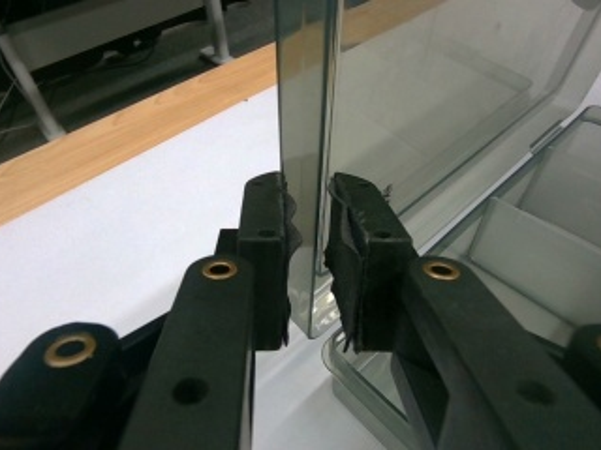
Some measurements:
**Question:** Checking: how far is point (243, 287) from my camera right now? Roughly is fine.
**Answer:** 7 cm

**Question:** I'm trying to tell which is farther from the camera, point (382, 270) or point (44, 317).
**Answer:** point (44, 317)

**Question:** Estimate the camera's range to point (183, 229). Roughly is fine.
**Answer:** 22 cm

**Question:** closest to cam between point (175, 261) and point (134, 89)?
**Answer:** point (175, 261)

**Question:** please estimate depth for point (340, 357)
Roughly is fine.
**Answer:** 13 cm

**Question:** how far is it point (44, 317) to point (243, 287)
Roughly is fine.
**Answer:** 17 cm

